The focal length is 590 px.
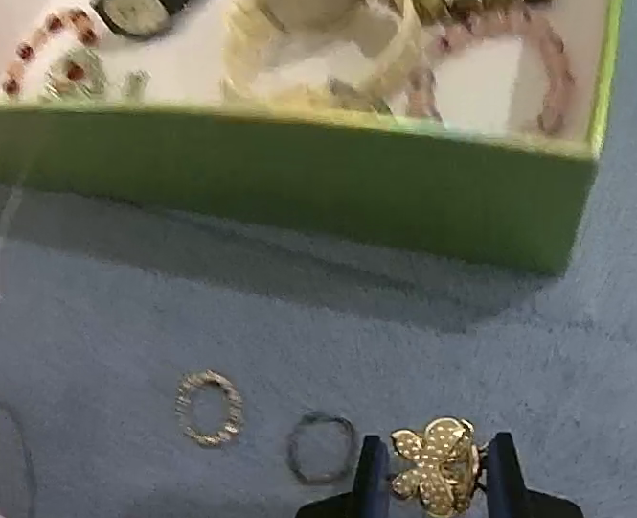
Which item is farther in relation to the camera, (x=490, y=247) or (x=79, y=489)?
(x=79, y=489)

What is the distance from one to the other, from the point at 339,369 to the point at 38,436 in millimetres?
121

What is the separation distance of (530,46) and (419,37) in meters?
0.038

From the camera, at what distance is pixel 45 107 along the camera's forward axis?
0.138m

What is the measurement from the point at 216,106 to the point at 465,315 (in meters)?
0.090

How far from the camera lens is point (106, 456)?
0.186 meters

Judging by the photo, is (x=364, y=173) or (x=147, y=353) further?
(x=147, y=353)

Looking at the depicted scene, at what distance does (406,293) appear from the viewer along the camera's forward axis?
170 millimetres

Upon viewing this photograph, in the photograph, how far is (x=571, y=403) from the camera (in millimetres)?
146

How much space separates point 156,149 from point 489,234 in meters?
0.088

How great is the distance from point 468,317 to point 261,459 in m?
0.074

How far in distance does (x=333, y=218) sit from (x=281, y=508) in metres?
0.085

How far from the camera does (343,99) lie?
17.5cm

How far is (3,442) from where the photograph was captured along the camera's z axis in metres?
0.203

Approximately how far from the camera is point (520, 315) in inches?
6.20

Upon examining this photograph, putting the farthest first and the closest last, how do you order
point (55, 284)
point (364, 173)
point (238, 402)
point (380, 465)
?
point (55, 284)
point (238, 402)
point (364, 173)
point (380, 465)

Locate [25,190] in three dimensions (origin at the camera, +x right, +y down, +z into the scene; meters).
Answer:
(-0.130, -0.031, 0.236)

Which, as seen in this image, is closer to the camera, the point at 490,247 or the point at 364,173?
the point at 364,173

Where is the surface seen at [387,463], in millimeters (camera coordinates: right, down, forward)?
(13, 40, 111)

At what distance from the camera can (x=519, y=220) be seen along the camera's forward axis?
126 mm

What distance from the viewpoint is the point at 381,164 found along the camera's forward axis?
0.398ft

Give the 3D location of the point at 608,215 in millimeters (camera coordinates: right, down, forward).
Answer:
(84, -14, 158)

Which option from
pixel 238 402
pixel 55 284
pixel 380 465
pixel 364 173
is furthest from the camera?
pixel 55 284
